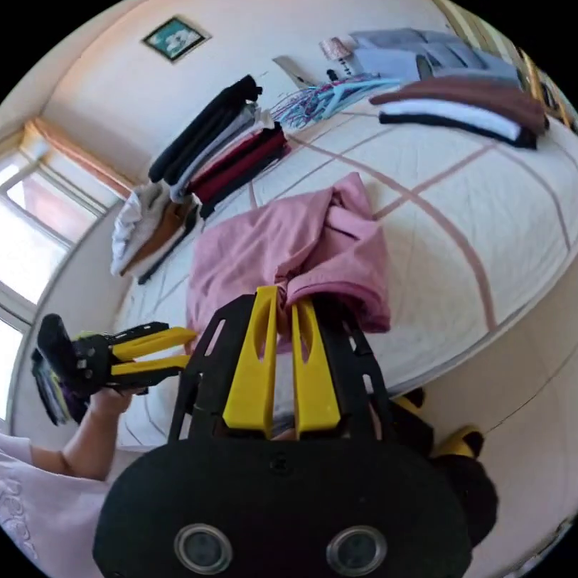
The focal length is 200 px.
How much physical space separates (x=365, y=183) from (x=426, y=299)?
0.150 meters

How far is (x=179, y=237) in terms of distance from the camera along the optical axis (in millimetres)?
530

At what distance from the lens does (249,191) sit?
0.403m

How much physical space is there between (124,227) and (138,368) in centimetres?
42.6

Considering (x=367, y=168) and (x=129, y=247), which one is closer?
(x=367, y=168)

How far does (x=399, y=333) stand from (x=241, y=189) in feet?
1.505

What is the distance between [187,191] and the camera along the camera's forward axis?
0.445 metres

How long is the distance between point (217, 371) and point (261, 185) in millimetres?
399

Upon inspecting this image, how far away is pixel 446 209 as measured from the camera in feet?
0.448

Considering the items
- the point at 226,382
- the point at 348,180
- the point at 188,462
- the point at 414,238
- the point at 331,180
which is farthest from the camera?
the point at 331,180

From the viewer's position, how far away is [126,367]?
0.517 ft

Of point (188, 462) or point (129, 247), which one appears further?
point (129, 247)

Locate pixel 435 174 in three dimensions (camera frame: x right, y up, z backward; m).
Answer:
(0.149, 0.124, -0.157)

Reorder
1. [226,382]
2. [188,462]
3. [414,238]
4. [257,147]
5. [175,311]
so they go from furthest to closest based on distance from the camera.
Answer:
[257,147] > [175,311] > [414,238] > [226,382] > [188,462]

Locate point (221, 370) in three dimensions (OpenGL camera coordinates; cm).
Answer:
(-2.6, -3.1, -7.0)

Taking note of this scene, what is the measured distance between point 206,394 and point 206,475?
3.0cm

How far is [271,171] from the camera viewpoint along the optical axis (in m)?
0.404

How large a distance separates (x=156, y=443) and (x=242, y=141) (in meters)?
0.660

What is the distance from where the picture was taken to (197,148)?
353 millimetres

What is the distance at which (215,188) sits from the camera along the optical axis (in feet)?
1.492

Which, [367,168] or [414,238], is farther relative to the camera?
[367,168]

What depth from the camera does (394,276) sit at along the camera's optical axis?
0.143 metres

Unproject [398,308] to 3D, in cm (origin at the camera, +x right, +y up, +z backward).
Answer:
(8.3, -1.3, -13.8)
